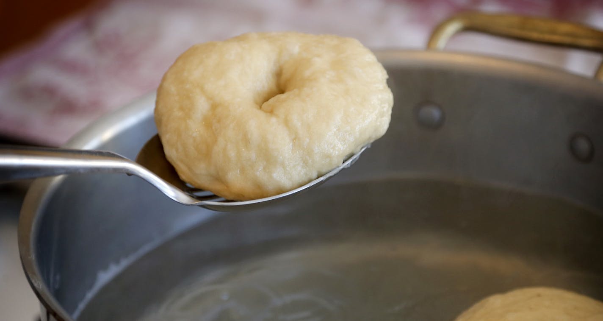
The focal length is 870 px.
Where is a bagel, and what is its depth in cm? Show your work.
Pixel: (270, 111)
Opposite edges: (158, 131), (388, 88)
Size in the image = √((388 - 158)² + (131 - 88)²) = 234 px
Actual size ≈ 10.2 cm
Distance from the camera = focal length × actual size / size in the image = 870 × 10.2 / 234 = 37.9 cm
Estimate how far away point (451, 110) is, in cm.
50.1
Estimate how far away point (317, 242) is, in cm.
51.0
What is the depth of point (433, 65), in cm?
48.5
